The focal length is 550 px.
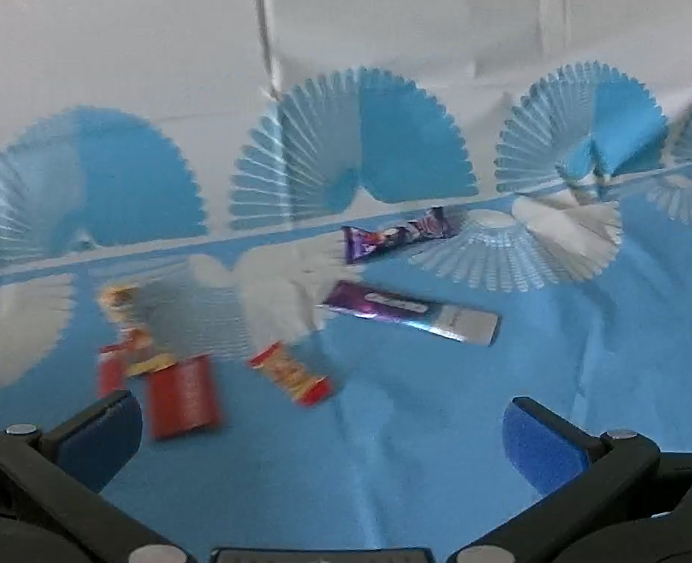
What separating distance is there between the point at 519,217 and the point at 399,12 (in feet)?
0.849

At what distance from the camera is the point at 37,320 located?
50.3 centimetres

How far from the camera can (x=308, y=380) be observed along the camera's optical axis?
0.426 m

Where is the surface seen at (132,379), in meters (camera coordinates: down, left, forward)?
(0.084, 0.180, 0.441)

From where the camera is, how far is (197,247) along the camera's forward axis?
22.23 inches

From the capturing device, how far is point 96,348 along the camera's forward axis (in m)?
0.477

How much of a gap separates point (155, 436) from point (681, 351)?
1.421ft

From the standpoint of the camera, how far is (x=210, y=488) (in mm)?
355

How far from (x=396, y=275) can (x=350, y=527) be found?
0.865 feet

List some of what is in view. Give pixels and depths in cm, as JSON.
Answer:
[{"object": "yellow-red wrapper", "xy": [132, 331], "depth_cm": 47.7}, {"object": "orange-red bar", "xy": [294, 375], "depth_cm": 43.0}]

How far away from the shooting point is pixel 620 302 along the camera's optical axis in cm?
46.8

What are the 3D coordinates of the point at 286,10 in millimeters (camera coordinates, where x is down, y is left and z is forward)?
(-281, 60, 528)

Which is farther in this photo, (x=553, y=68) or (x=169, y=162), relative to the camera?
(x=553, y=68)

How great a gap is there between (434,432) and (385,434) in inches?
1.35

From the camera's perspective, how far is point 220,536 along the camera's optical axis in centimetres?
32.4

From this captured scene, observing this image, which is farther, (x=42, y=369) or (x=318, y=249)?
(x=318, y=249)

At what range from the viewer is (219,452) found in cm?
38.0

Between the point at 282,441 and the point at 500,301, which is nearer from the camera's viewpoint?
the point at 282,441
